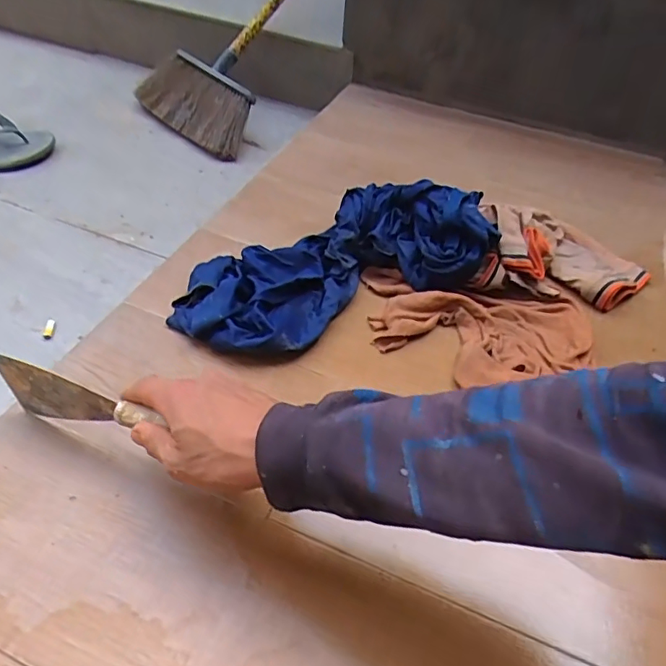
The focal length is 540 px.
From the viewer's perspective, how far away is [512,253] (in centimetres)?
59.2

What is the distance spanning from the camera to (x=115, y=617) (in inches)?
14.40

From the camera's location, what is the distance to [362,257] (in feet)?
2.023

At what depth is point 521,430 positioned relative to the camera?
0.255 metres

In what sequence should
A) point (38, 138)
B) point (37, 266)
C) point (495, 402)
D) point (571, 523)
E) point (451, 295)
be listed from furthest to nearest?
point (38, 138) > point (37, 266) > point (451, 295) > point (495, 402) > point (571, 523)

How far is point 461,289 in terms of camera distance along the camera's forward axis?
1.958 feet

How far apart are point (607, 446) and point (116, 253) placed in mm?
677

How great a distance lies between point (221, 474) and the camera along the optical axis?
327 mm

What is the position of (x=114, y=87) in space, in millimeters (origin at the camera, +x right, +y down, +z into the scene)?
(-423, -476, 1045)

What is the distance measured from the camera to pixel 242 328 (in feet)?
1.709

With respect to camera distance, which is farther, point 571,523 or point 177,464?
point 177,464

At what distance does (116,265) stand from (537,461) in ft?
2.089

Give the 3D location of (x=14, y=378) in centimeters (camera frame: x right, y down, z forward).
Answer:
(-26.0, 3.7, 44.1)

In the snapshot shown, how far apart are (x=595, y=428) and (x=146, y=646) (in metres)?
0.312

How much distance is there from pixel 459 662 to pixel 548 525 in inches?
7.20

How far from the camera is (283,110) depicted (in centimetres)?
106.5

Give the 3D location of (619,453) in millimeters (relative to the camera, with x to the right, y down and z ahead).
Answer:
(125, 53, 236)

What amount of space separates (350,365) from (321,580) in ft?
0.673

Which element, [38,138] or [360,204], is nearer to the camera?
[360,204]

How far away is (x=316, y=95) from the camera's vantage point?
110.1 centimetres

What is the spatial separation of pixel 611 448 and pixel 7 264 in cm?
75.2

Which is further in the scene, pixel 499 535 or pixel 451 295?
pixel 451 295

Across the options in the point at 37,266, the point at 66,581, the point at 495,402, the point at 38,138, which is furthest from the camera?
the point at 38,138
